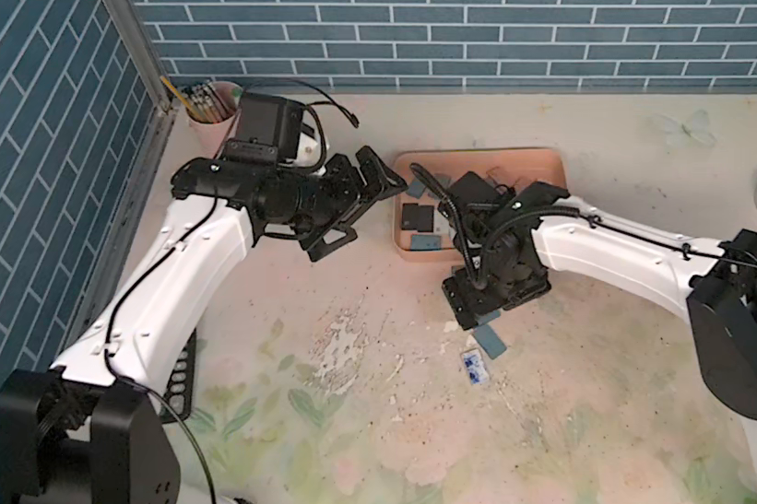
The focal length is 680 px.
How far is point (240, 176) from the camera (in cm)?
59.0
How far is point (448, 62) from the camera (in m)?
1.23
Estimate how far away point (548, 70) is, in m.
1.25
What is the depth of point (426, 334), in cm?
94.2
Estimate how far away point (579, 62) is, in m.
1.23
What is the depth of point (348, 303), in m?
0.97
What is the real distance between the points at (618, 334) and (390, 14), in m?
0.63
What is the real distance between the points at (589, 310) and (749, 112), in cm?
52.0
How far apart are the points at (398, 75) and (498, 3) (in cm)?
24.4
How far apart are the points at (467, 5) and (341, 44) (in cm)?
23.7
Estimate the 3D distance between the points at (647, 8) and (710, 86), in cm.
25.2
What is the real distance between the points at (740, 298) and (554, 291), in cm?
47.9
